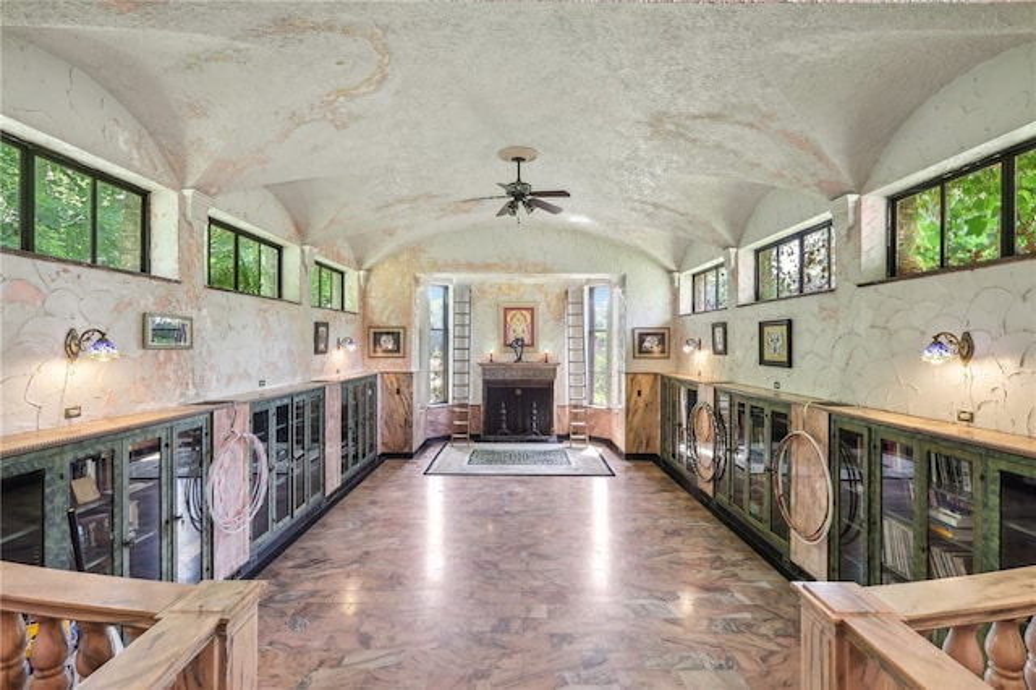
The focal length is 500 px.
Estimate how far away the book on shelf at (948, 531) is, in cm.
253.3
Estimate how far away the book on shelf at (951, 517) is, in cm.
253.7
